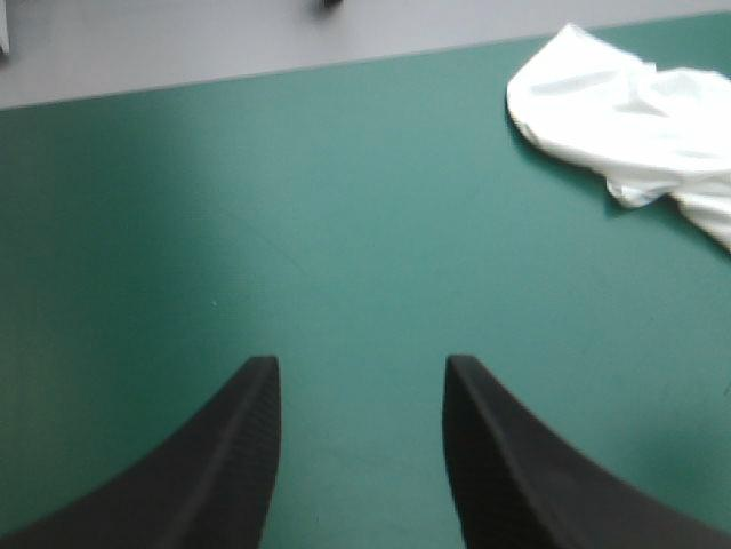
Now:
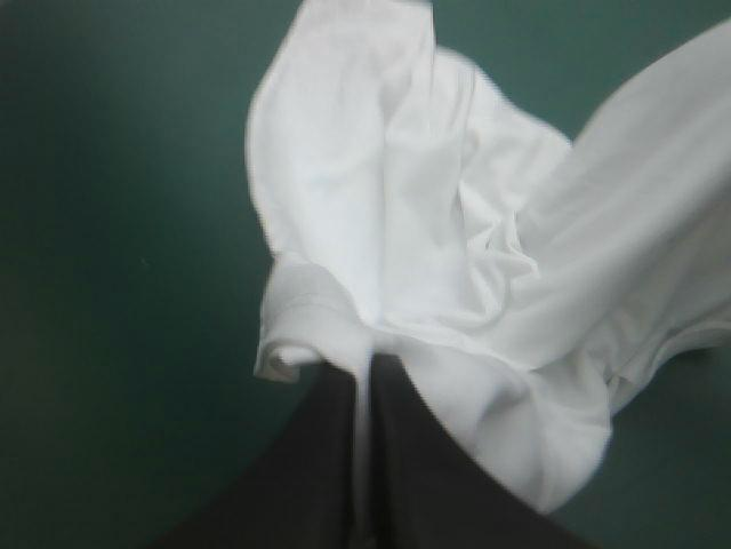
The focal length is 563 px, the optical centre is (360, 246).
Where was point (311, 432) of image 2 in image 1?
on the gripper
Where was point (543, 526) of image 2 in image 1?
on the gripper
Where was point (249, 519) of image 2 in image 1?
on the gripper
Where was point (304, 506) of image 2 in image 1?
on the gripper
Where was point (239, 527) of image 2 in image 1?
on the gripper
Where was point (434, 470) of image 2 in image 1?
on the gripper
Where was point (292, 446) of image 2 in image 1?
on the gripper
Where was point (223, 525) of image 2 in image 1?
on the gripper
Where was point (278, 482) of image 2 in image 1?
on the gripper
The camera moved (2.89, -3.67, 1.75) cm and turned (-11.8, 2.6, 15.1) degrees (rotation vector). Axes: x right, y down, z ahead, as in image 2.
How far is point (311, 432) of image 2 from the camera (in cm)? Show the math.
Same point in image 1: it moves with the camera, so can't triangulate
Estimated depth ≈ 8.5 cm
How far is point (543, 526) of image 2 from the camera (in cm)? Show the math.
Same point in image 1: it moves with the camera, so can't triangulate
Estimated depth ≈ 6.2 cm
